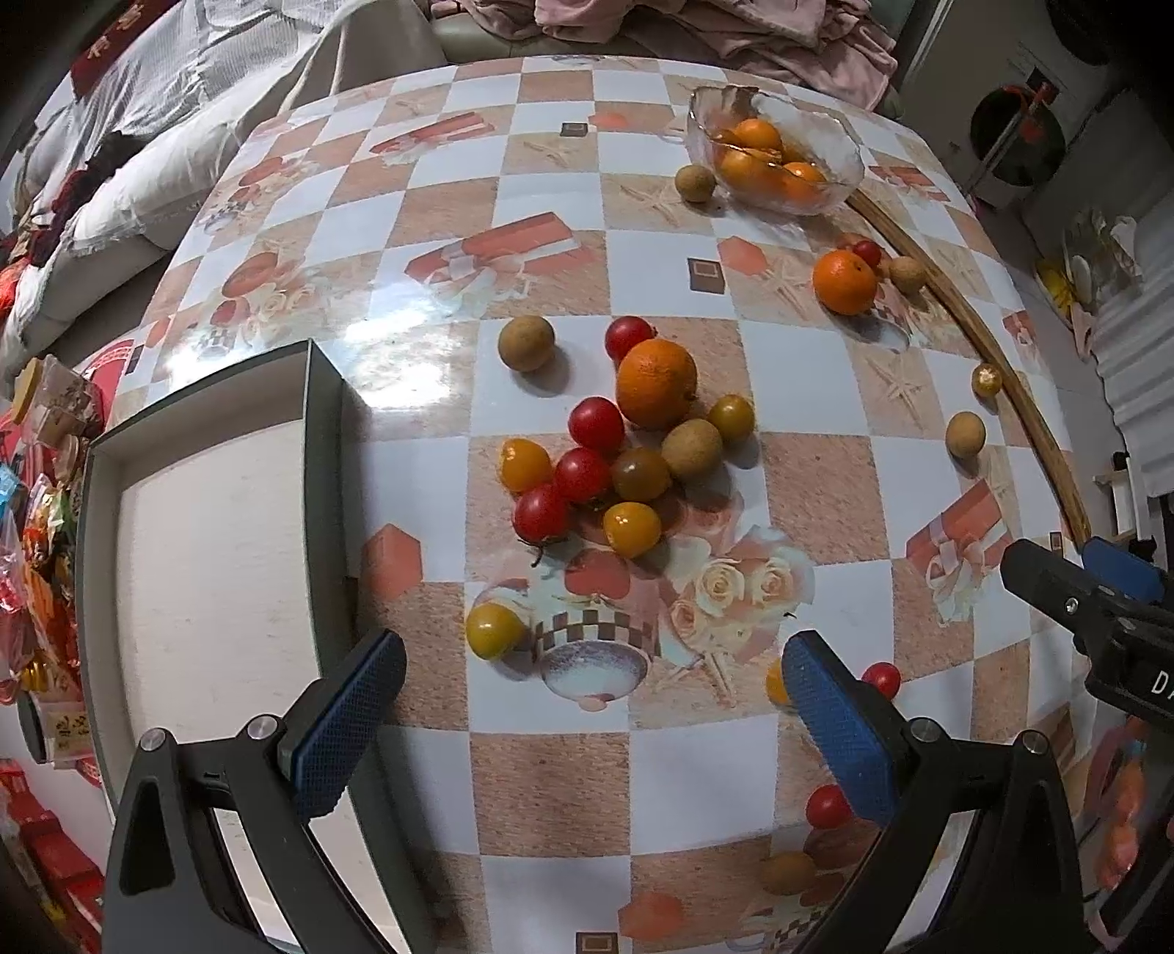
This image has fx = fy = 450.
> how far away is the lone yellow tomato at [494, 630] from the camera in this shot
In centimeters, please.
Approximately 15.9 cm.
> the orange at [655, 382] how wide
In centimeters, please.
3.3 cm or so.
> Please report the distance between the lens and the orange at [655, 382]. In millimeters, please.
That's 169 mm.
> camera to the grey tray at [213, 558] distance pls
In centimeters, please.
17.2 cm.
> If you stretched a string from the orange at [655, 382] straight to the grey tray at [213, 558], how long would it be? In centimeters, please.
I get 23.2 cm.
